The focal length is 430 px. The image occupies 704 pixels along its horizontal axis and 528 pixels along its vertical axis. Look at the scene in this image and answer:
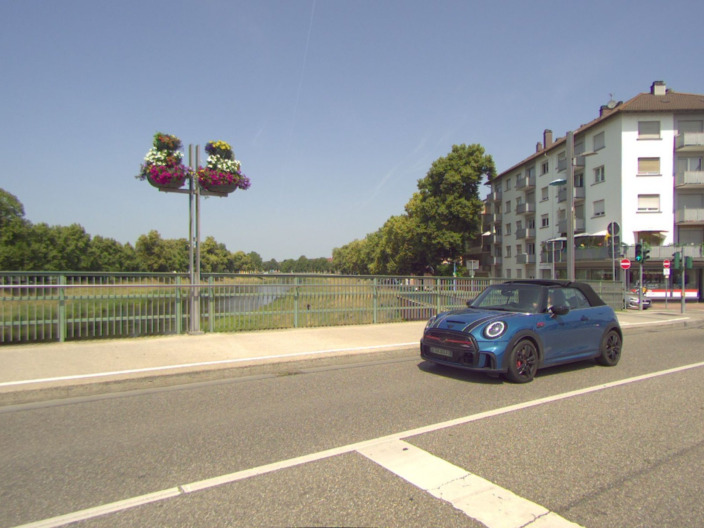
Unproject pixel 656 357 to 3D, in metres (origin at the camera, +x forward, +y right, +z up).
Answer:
(8.29, 5.65, -1.68)

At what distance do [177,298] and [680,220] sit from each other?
40.4 meters

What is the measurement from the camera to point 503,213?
58.9m

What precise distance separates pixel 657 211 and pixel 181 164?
39265 mm

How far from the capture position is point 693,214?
115ft

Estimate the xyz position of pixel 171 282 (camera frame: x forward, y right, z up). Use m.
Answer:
(8.91, -3.79, -0.37)

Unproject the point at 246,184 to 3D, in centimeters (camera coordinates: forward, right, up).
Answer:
(975, -241, 174)

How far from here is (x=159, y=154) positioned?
337 inches

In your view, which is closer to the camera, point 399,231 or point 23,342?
point 23,342

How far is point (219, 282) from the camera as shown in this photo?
31.1 feet

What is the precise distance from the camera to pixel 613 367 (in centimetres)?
723

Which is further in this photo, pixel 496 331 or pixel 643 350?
pixel 643 350

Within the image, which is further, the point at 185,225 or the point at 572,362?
the point at 185,225

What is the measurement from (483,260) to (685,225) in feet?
95.1

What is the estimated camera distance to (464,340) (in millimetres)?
7081

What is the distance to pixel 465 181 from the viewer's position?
2150 inches

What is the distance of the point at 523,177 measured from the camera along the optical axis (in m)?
50.7

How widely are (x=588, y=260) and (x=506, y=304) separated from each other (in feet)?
124

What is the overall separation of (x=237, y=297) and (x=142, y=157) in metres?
3.51

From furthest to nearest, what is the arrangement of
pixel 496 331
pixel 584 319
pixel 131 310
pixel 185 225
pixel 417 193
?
1. pixel 417 193
2. pixel 185 225
3. pixel 131 310
4. pixel 584 319
5. pixel 496 331

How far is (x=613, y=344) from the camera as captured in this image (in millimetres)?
7823

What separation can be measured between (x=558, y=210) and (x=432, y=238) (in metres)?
14.3

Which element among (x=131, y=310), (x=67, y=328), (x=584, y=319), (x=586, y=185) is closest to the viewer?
(x=584, y=319)
